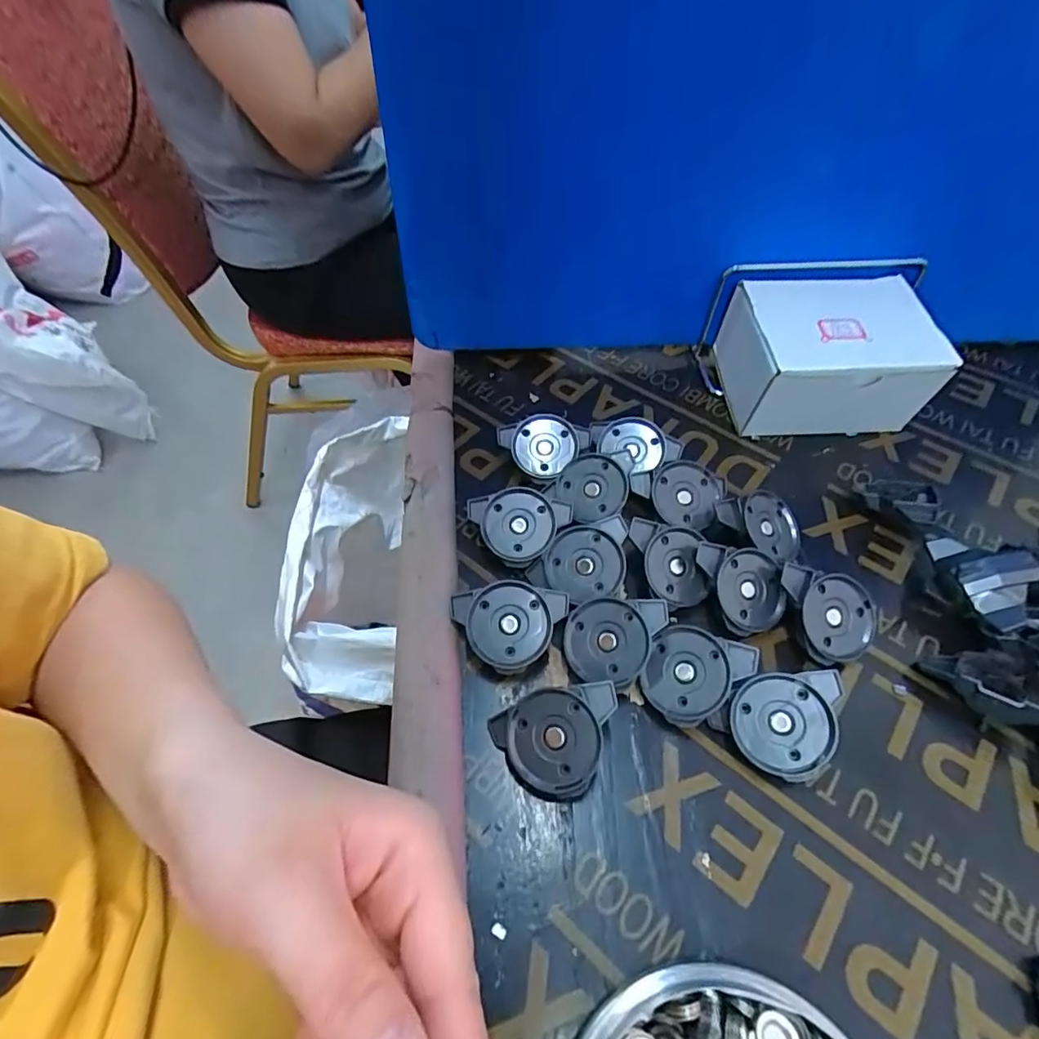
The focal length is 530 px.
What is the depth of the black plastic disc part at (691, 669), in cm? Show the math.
Endpoints: (654, 638), (756, 673)
True span: about 5.2 cm
Apparent span = sqrt((756 - 654)^2 + (673 - 638)^2) = 108 px
Depth = focal length * true span / apparent span = 530 * 5.2 / 108 = 25.5 cm
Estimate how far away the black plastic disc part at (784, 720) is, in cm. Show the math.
Endpoints: (728, 728), (839, 728)
True span: about 5.1 cm
Apparent span = 839 - 728 = 111 px
Depth = focal length * true span / apparent span = 530 * 5.1 / 111 = 24.4 cm
